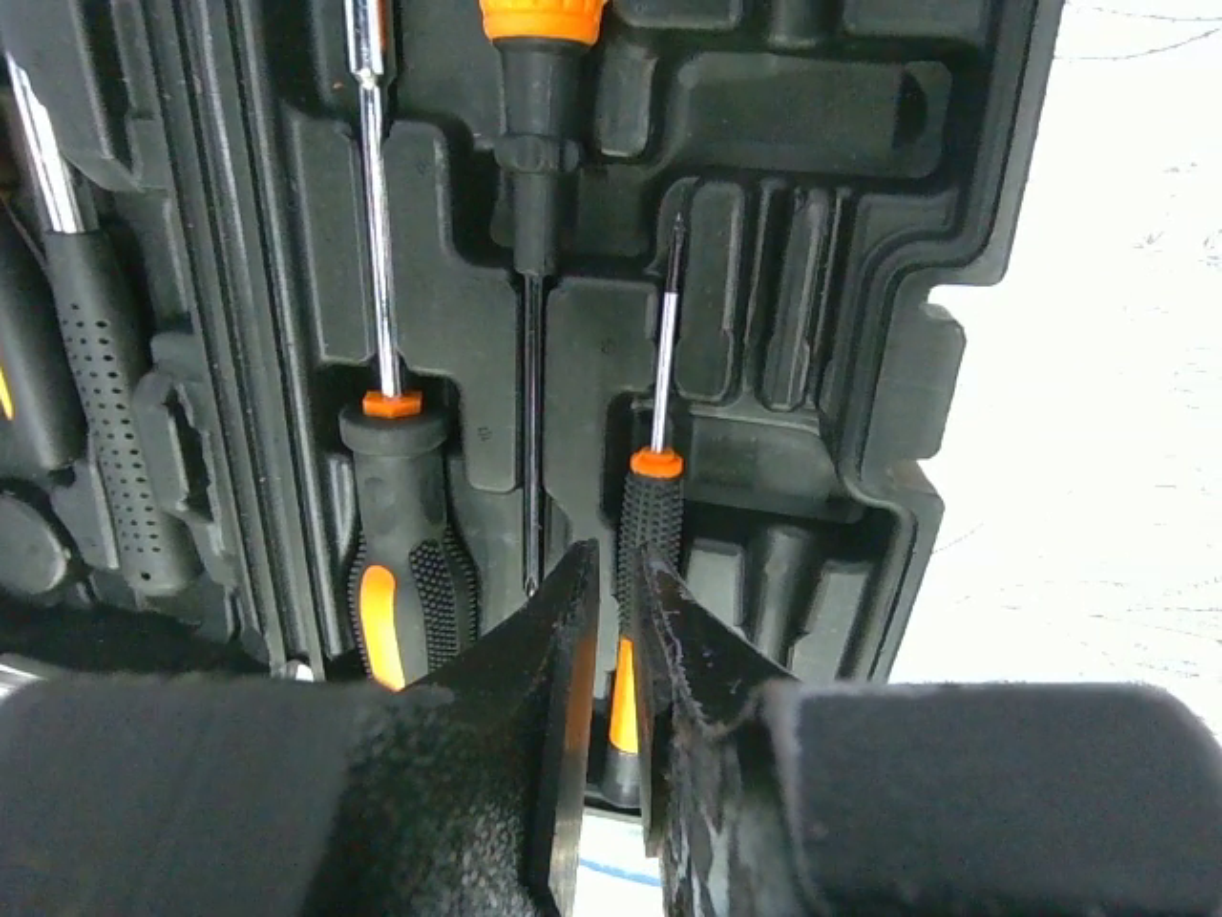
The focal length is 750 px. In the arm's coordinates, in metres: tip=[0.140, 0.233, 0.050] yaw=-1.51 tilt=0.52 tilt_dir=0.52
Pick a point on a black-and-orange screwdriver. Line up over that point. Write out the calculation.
Black-and-orange screwdriver: at (652, 516)
Going straight down, the gripper lands at: (635, 518)
Error right in the image: about 0.004 m
Error up in the image: about 0.001 m
Image right, in the arm's axes = (cos(yaw), sin(yaw)) = (cos(-1.51), sin(-1.51)) = (0.061, -0.998)
Image up, in the arm's axes = (-sin(yaw), cos(yaw)) = (0.998, 0.061)
Move = error right * image right + error up * image up = 0.004 * (0.061, -0.998) + 0.001 * (0.998, 0.061) = (0.001, -0.004) m
Goal = tip + move = (0.140, 0.233) + (0.001, -0.004) = (0.141, 0.229) m
Distance to move = sqrt(0.001^2 + (-0.004)^2) = 0.004 m
Lined up to begin with (within 0.02 m)? 0.004 < 0.02, so yes
